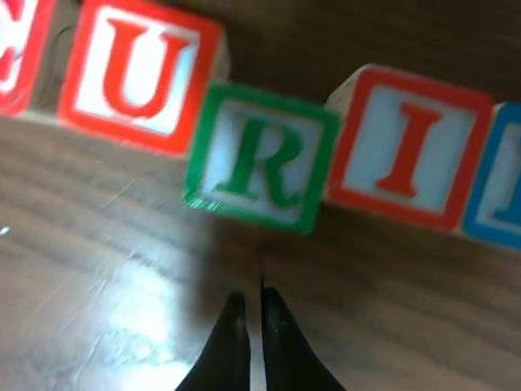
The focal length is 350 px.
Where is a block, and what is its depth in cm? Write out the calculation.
Location: (263, 150)
Endpoints: (195, 141), (327, 173)
Apparent size = √((327 − 195)² + (173 − 141)²) = 136 px
Actual size ≈ 2.9 cm
Distance from the camera = focal length × actual size / apparent size = 350 × 2.9 / 136 = 7.5 cm
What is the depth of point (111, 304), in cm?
11.1
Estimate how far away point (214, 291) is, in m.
0.110
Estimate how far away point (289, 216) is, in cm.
7.8
